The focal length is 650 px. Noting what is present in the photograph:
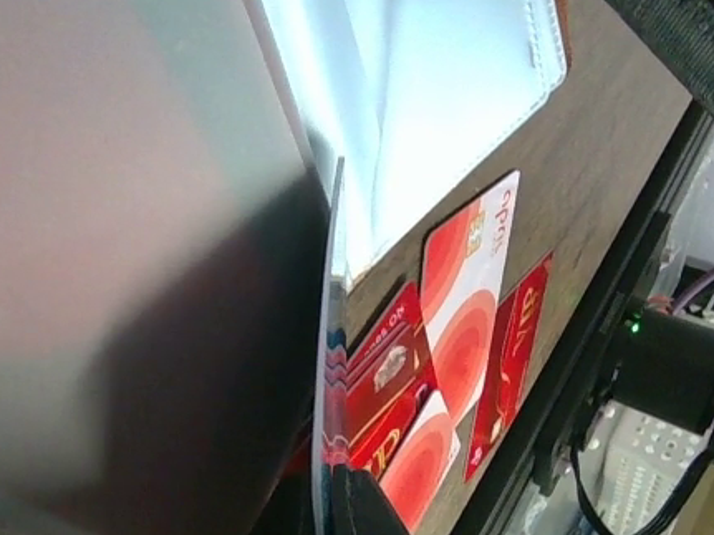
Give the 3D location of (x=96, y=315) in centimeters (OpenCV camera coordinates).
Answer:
(-3.1, 0.6, 7.6)

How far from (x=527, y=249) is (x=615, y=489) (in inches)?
24.71

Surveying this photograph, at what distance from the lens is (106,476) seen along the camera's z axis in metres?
0.086

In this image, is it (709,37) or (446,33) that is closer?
(709,37)

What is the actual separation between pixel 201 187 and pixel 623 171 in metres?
0.284

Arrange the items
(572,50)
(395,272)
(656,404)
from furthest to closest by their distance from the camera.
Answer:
(656,404) → (572,50) → (395,272)

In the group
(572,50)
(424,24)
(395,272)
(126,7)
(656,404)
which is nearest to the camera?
(126,7)

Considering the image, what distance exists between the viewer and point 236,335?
0.099 metres

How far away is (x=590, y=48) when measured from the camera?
0.698 feet

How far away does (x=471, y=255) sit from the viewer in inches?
7.07

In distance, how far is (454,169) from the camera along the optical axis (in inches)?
5.89

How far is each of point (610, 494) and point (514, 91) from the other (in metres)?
0.723

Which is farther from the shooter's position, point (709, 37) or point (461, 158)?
point (461, 158)

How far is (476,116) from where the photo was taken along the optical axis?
0.492 ft

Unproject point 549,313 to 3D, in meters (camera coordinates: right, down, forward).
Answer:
(0.083, 0.020, 0.287)

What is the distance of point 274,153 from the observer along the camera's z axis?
0.094 metres

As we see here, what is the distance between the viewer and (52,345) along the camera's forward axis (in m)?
0.073

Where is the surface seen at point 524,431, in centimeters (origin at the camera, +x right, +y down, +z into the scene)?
(8.7, 8.5, 34.1)

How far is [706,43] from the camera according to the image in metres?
0.096

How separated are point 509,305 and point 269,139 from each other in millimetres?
156

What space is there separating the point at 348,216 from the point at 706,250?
701 mm

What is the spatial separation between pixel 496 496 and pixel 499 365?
0.382 feet

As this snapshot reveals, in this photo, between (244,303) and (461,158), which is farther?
(461,158)
